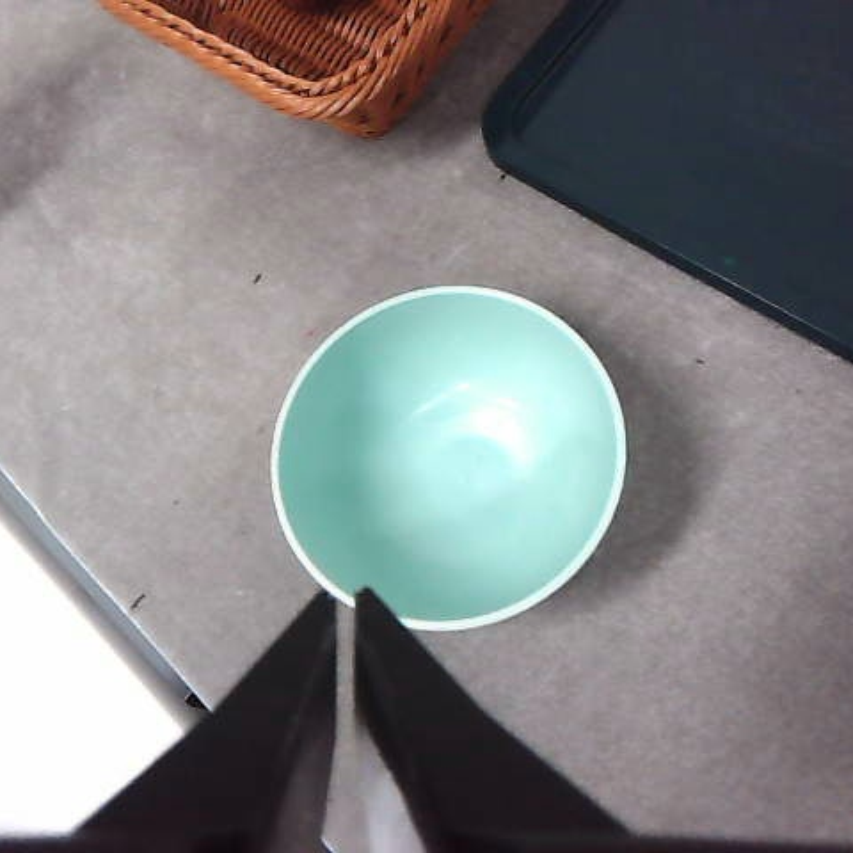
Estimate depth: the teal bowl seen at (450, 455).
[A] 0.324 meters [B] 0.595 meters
A
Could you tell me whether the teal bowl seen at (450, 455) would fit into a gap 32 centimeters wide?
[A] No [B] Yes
B
